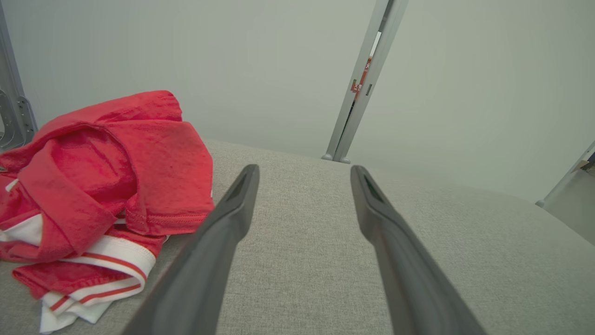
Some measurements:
Q: At what distance from the camera does the spot at pixel <492, 231> appear (m)? Reply in plain English.
A: Approximately 0.380 m.
Q: Quick one: depth of the spot at pixel <395, 145> (m)? Reply in plain English.
A: The depth is 0.787 m.
Q: The spot at pixel <530, 82> — depth (m)? Reply in plain English.
A: 0.691 m or so.
Q: As seen in the photo, which lies farther from the camera: the spot at pixel <178, 42> or the spot at pixel <486, 177>? Reply in plain English.
A: I think the spot at pixel <486, 177>.
Q: What's the camera's distance to the spot at pixel <107, 23> (m)? Reply in plain English.
A: Its depth is about 0.567 m.
Q: Please compute the straight-line distance between the spot at pixel <492, 231> and the spot at pixel <530, 82>. Answer in m. Reply in plain English.
A: It comes to 0.634 m.
Q: distance from camera to the spot at pixel <230, 50> (m)? Reply in plain English.
A: Close to 0.616 m.
